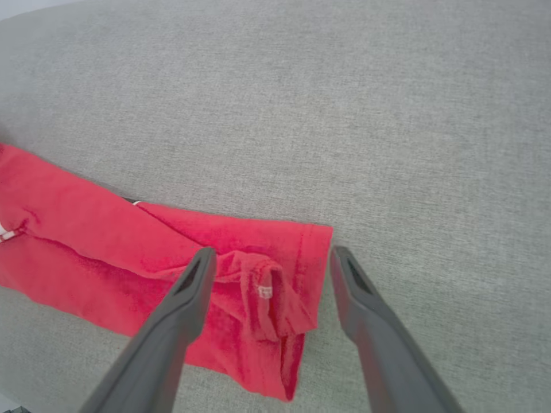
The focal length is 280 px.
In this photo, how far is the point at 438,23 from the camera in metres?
0.249

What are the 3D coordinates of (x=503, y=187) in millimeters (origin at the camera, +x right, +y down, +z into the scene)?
(143, -12, 180)

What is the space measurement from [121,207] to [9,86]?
0.983 feet

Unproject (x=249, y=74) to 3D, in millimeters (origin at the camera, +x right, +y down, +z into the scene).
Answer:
(-23, -116, 257)

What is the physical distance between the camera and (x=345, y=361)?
0.164m

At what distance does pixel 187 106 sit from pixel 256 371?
0.721 ft

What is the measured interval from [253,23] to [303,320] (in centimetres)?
28.3

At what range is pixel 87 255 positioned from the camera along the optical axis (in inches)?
7.98

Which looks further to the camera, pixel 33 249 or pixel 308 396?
pixel 33 249

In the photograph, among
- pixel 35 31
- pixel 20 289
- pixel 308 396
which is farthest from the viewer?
pixel 35 31

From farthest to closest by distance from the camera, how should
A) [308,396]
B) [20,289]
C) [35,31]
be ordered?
[35,31] → [20,289] → [308,396]

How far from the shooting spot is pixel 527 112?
0.198 m

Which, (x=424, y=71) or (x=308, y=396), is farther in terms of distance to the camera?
(x=424, y=71)

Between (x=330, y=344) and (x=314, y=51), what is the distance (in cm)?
23.5

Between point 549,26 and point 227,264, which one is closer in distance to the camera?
point 227,264

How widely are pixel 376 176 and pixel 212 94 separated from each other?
0.159m

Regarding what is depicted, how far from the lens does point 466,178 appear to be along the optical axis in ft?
0.610

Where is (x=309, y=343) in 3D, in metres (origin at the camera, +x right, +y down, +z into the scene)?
(0.021, 0.086, 0.171)

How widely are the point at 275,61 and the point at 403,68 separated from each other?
10.6cm

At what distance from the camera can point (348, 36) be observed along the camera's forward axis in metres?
0.257

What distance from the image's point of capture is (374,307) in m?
0.079

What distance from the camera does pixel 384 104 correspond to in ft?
0.717

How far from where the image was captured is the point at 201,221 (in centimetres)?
19.8
